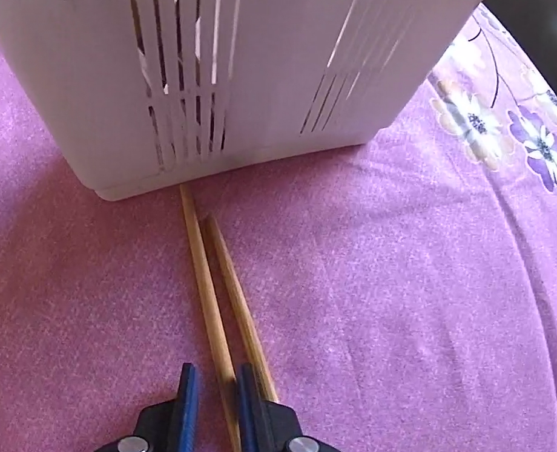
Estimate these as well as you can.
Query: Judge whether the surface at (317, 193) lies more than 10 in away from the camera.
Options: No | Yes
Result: No
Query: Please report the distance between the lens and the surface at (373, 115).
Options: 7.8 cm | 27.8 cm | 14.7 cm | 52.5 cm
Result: 14.7 cm
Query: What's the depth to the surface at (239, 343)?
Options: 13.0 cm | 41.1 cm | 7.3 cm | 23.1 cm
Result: 13.0 cm
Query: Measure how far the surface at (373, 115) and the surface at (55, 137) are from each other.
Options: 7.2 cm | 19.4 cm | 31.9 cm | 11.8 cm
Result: 11.8 cm
